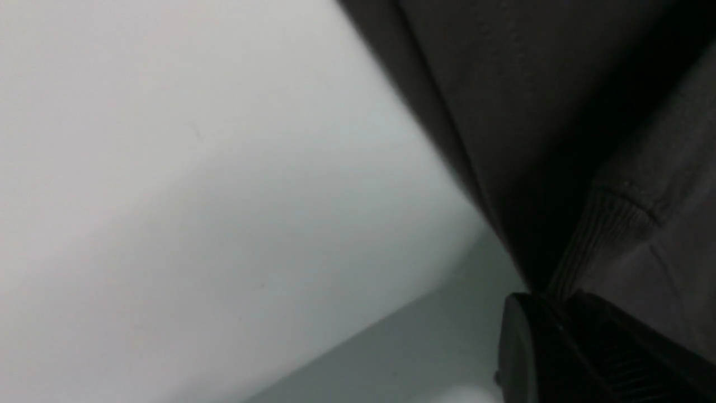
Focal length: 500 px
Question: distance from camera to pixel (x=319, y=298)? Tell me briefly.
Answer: From the viewpoint of this photo, pixel (x=319, y=298) is 14.3 cm away.

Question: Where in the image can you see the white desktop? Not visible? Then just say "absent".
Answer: (x=195, y=196)

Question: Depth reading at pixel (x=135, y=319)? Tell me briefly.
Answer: The distance between the lens and pixel (x=135, y=319) is 13.7 cm.

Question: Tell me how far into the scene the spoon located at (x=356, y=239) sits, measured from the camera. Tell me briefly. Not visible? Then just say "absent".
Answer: absent

